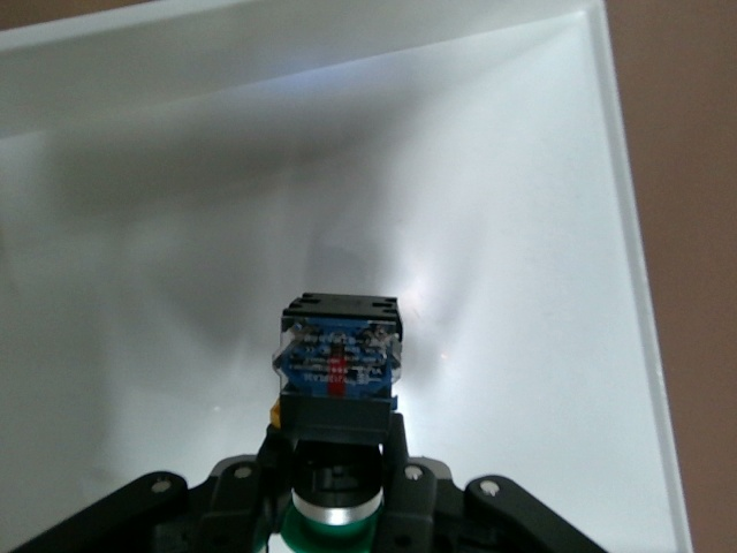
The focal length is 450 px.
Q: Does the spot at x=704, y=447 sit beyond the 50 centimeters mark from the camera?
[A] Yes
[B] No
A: [B] No
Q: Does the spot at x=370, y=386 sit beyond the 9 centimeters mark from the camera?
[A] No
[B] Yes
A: [B] Yes
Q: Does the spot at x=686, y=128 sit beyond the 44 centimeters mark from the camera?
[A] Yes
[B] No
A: [B] No
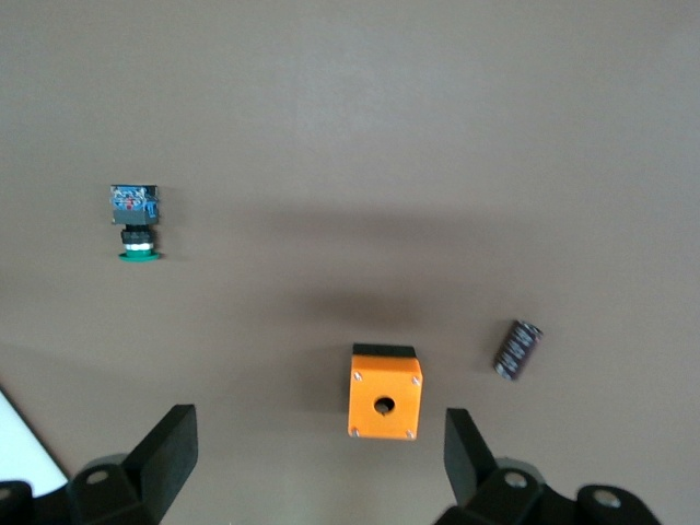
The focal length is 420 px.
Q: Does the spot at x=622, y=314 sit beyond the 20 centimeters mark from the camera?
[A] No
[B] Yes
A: [B] Yes
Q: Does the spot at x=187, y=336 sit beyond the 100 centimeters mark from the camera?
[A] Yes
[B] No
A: [B] No
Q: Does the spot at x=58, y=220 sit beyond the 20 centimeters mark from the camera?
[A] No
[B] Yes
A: [B] Yes
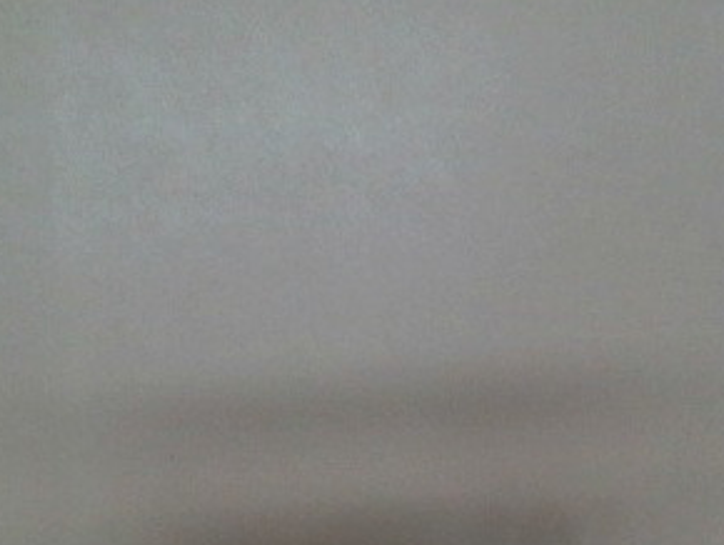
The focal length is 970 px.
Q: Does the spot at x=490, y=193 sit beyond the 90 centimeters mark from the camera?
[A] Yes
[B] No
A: [B] No
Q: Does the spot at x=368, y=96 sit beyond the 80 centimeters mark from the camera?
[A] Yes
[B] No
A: [B] No
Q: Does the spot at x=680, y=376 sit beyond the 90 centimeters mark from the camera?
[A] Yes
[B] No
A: [B] No
